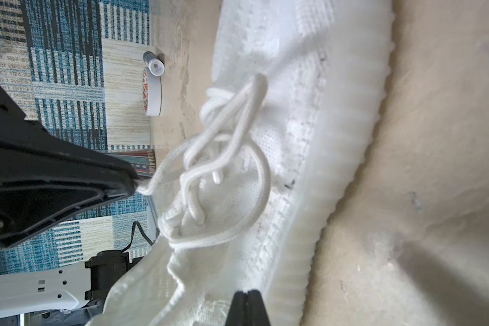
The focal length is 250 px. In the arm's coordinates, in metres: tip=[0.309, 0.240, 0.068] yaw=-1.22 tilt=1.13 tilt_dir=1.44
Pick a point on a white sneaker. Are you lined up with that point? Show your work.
White sneaker: at (302, 47)
Going straight down, the gripper lands at: (338, 276)
Gap right in the picture ≈ 0.012 m (as if seen from straight overhead; perspective puts the point's pixel left of the landing spot)
Gap up in the picture ≈ 0.091 m
Picture right, in the arm's axes = (cos(yaw), sin(yaw)) = (cos(-1.22), sin(-1.22)) = (0.344, -0.939)
Picture up, in the arm's axes = (-sin(yaw), cos(yaw)) = (0.939, 0.344)
Move = gap right × picture right + gap up × picture up = 0.012 × (0.344, -0.939) + 0.091 × (0.939, 0.344) = (0.090, 0.020) m
Target = tip + move = (0.309, 0.240) + (0.090, 0.020) = (0.399, 0.260) m
Distance to move = √(0.090² + 0.020²) = 0.092 m
Lined up (within 0.02 m)? 0.092 ≥ 0.02, so no
